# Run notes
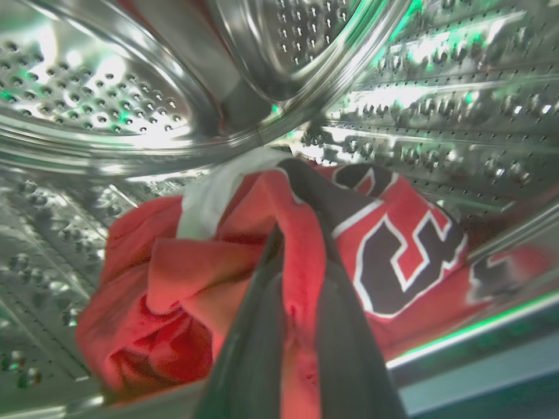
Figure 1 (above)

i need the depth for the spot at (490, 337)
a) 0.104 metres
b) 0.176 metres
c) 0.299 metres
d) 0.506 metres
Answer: a
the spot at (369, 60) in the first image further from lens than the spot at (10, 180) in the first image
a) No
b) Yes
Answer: b
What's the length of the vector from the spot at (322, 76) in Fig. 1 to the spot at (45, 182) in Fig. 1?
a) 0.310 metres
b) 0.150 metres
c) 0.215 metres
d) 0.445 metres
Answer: a
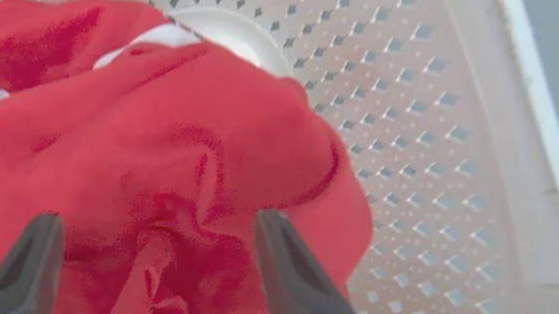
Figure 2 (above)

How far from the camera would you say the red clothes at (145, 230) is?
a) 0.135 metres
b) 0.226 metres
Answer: a
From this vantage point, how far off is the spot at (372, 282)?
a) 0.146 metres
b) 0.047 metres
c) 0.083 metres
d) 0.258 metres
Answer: d
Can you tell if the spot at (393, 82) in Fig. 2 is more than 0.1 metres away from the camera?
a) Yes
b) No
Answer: a
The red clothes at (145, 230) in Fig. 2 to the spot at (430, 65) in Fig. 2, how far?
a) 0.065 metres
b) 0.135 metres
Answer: b
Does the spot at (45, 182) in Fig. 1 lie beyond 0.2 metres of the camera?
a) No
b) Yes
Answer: b
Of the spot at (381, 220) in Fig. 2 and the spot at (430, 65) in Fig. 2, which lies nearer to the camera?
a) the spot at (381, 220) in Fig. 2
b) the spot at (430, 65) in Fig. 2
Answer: b
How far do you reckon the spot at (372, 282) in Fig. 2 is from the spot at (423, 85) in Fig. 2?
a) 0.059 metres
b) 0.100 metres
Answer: b
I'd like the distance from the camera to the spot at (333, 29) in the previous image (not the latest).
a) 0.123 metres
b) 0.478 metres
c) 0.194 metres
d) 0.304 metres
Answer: d
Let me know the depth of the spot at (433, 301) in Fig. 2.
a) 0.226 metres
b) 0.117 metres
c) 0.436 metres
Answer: a
